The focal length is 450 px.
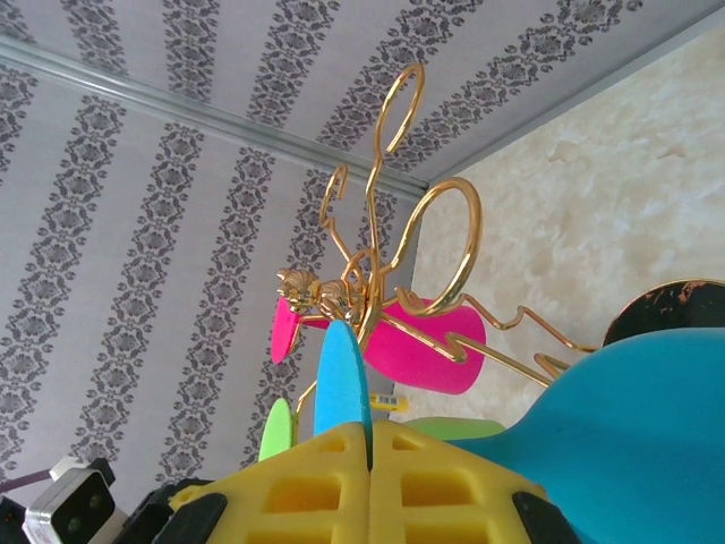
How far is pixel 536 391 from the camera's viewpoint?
502 mm

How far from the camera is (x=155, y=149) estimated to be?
0.792m

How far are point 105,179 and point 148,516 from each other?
60.9cm

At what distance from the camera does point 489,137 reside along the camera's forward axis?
28.87 inches

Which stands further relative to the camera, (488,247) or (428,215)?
(428,215)

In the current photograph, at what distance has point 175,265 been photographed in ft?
2.583

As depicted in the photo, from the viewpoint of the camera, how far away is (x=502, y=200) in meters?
0.654

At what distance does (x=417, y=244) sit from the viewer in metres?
0.953

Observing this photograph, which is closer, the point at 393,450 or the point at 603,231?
the point at 393,450

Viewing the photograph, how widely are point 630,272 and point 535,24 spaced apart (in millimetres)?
294

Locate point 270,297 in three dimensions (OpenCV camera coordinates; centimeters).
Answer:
(-17.5, 3.9, 84.4)

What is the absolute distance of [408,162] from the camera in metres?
0.879

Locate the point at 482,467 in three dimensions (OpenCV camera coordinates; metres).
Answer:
(0.019, 0.030, 0.070)

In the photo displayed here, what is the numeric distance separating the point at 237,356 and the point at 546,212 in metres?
0.571

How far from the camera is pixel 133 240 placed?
765 mm

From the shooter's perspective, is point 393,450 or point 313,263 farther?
point 313,263

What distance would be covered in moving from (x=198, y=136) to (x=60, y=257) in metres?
0.314
